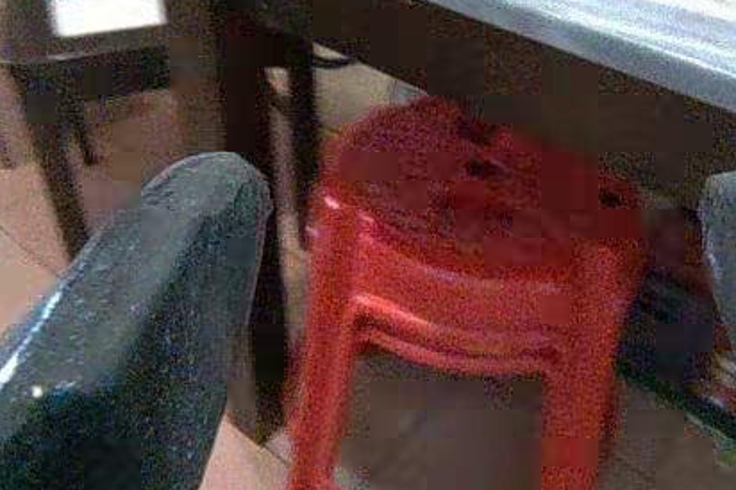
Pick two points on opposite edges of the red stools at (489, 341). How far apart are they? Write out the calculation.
Real size ≈ 27.2 cm
Opposite edges: (307, 312), (612, 362)
Size in the image = sqrt((612 - 307)^2 + (362 - 312)^2) = 309 px
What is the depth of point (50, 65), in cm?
86.1
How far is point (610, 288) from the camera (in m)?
0.590
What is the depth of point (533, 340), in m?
0.596
